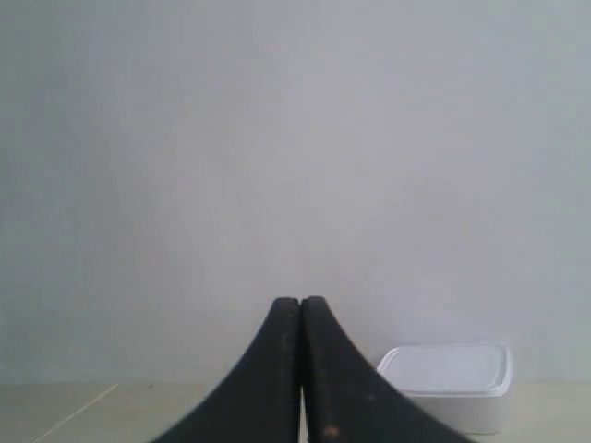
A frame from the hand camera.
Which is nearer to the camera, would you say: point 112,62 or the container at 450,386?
The container at 450,386.

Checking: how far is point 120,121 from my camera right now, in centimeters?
Roughly 77.5 cm.

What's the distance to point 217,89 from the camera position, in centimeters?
Roughly 70.4 cm.

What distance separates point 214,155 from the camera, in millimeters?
Roughly 736 mm.

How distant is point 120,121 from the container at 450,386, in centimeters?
Roughly 64.5 cm.

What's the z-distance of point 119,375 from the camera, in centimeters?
Roughly 91.0 cm.

